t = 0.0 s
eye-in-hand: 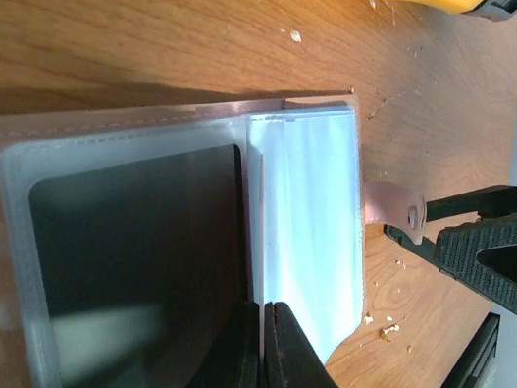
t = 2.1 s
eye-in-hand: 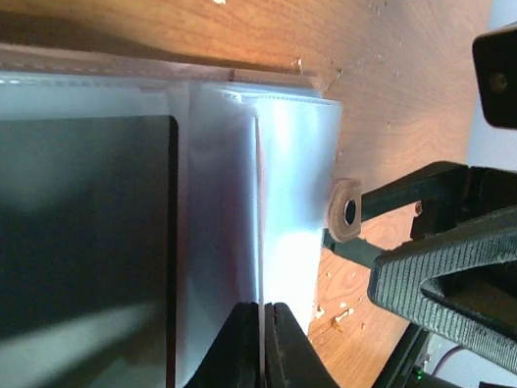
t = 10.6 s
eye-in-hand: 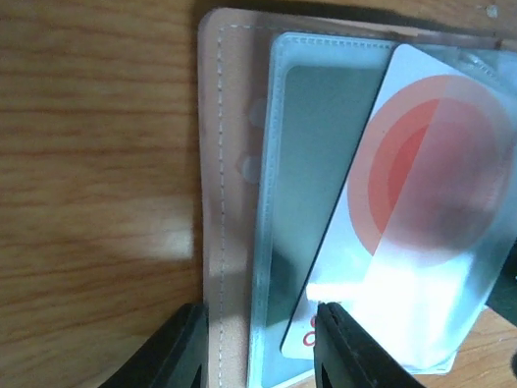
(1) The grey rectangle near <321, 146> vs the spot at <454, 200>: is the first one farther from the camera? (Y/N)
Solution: N.
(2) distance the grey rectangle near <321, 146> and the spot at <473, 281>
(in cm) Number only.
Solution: 7.3
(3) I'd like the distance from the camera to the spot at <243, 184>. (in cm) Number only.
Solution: 8.8
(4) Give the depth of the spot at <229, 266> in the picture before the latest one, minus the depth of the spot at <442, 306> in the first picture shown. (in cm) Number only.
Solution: -23.6
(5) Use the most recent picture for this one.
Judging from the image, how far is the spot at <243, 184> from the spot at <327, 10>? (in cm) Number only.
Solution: 4.6
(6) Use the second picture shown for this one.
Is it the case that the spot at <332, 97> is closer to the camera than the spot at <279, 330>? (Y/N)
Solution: N.
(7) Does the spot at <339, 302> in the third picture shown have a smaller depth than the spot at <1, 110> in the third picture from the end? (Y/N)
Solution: N.
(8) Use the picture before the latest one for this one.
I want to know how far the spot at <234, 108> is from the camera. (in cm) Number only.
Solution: 10.4
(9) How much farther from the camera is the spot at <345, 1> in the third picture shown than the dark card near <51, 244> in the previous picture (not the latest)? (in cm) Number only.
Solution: 2.1
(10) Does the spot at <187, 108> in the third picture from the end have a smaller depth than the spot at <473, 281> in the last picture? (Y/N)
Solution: Y.
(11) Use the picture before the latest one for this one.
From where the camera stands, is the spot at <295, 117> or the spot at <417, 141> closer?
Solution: spot at <295, 117>
